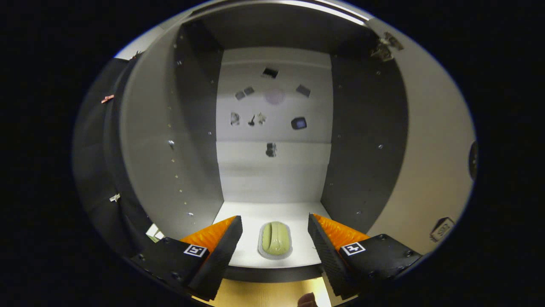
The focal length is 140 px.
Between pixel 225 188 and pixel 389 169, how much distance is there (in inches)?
16.78

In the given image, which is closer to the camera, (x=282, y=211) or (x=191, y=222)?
(x=191, y=222)

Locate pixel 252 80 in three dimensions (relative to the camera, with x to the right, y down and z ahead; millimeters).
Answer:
(-65, -256, 334)

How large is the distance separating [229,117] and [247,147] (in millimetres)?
109

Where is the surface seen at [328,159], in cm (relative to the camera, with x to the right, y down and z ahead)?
(16.0, 0.1, 40.1)

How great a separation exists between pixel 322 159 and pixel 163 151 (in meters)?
0.39

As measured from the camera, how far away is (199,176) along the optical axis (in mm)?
286

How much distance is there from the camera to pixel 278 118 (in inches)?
14.47

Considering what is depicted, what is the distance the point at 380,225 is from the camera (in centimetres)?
16.3

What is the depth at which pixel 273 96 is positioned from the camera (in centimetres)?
35.0

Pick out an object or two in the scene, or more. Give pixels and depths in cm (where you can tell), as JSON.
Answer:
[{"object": "back panel", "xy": [272, 98], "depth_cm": 35.2}, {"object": "open cabinet", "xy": [272, 211], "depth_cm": 38.4}, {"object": "cabinet door", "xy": [430, 162]}, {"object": "square tag", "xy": [442, 229]}, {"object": "cabinet floor", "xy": [245, 248], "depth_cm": 23.4}, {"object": "green scrub brush", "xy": [276, 240], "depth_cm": 23.7}]

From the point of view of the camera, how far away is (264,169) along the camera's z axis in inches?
15.85

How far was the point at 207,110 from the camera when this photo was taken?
11.95 inches

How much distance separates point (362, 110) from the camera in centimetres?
22.4

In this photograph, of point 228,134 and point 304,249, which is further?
point 228,134

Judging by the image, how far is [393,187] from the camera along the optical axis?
0.489 ft

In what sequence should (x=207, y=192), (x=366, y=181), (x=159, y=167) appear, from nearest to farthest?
(x=159, y=167), (x=366, y=181), (x=207, y=192)

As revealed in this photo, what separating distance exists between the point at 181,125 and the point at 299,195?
0.39 meters
